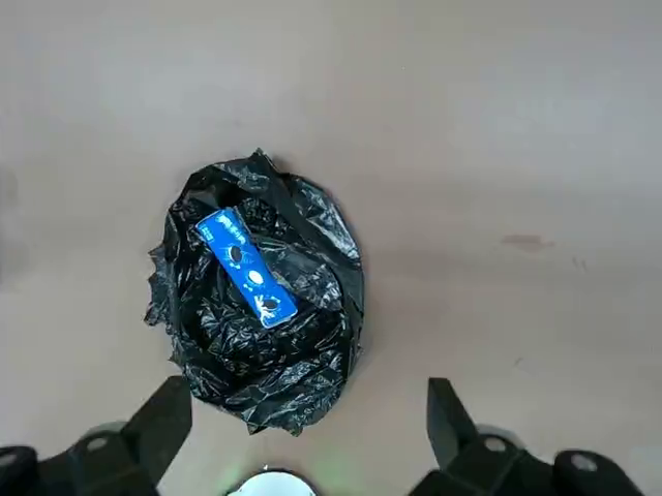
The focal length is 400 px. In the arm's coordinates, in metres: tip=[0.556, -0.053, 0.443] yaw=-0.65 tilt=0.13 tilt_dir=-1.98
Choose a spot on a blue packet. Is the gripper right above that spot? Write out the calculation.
Blue packet: at (221, 229)
Where the gripper would land: (321, 214)
Offset right in the picture ≈ -0.131 m
Offset up in the picture ≈ -0.014 m
Picture right, in the arm's axes = (cos(yaw), sin(yaw)) = (cos(-0.65), sin(-0.65)) = (0.796, -0.605)
Picture up, in the arm's axes = (-sin(yaw), cos(yaw)) = (0.605, 0.796)
Move = offset right × picture right + offset up × picture up = -0.131 × (0.796, -0.605) + (-0.014) × (0.605, 0.796) = (-0.113, 0.068) m
Goal = tip + move = (0.556, -0.053) + (-0.113, 0.068) = (0.443, 0.015) m
Distance to move = √((-0.113)² + 0.068²) = 0.132 m
Lined up (within 0.02 m)? 0.132 ≥ 0.02, so no
